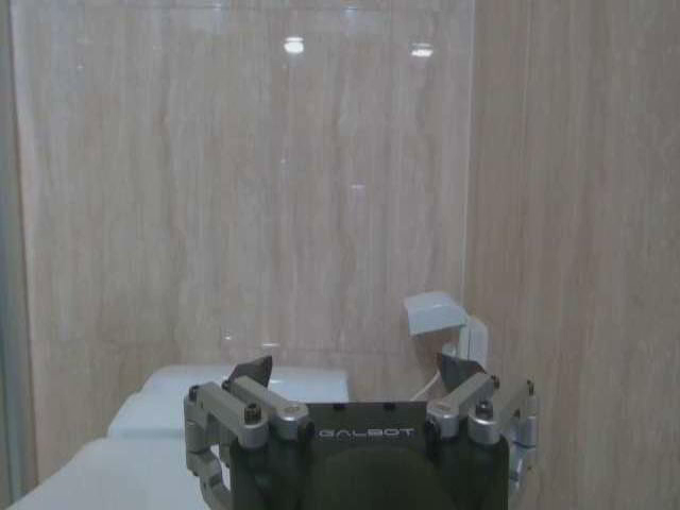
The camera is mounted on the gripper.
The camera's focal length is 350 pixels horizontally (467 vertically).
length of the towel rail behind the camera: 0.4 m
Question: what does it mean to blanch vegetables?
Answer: boil them briefly, then cool in ice water

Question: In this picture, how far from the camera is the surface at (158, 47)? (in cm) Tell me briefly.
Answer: About 79.4 centimetres from the camera.

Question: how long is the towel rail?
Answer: 0.4 m

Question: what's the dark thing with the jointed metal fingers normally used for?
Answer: gripping and picking things up

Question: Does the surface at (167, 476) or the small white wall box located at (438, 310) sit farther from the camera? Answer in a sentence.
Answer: The small white wall box located at (438, 310), it's more distant.

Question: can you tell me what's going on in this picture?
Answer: a dark robot gripper with silver-grey linkages is in front of smooth white fixtures, which look like part of a toilet, in a room with beige marble-look walls.

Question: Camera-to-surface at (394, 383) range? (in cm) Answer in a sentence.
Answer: The depth is 82.6 centimetres.

